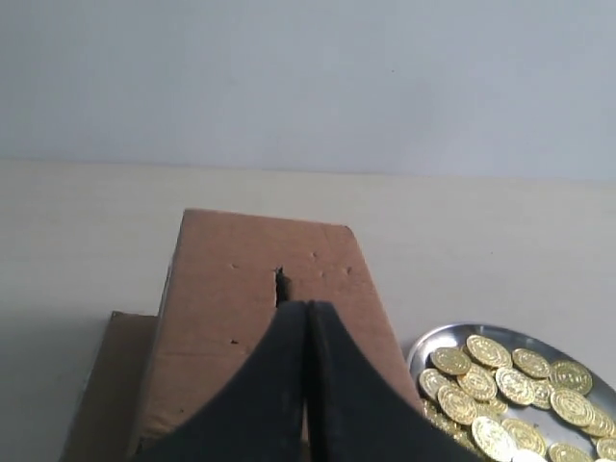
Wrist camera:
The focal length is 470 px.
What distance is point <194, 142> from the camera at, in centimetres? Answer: 64.7 centimetres
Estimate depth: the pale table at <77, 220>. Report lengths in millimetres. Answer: 503 millimetres
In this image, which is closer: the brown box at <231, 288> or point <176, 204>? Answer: the brown box at <231, 288>
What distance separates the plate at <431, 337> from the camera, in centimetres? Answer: 42.1 centimetres
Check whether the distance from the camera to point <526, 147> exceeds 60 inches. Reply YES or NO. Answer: NO
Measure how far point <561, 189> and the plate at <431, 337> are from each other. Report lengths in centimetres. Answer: 58.1 centimetres
